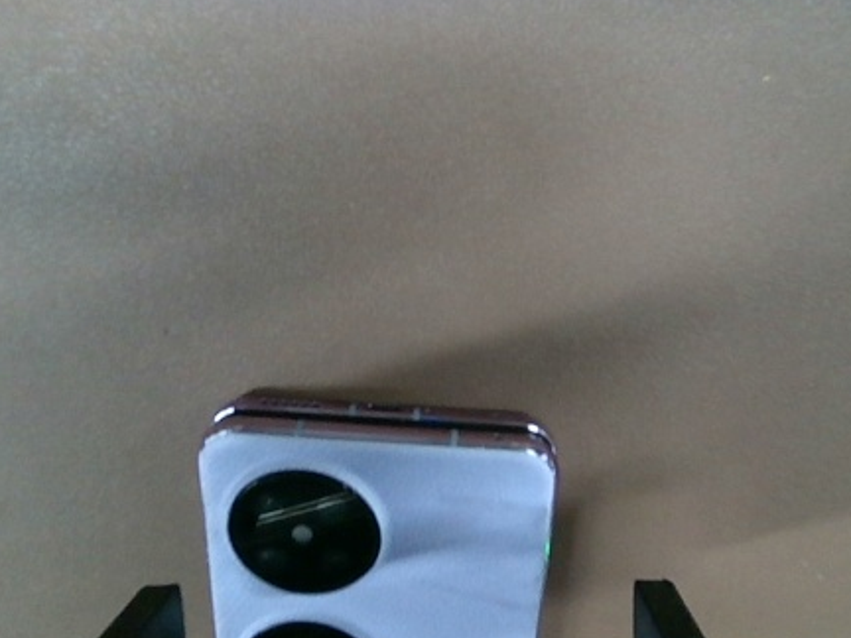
Q1. The phone: lateral and vertical shift needed to align the TCP? [m] Number only. Positive means left and up.
A1. (+0.006, +0.016)

Q2. How far is the phone from where the picture was taken? [m] Number only.
A2. 0.158

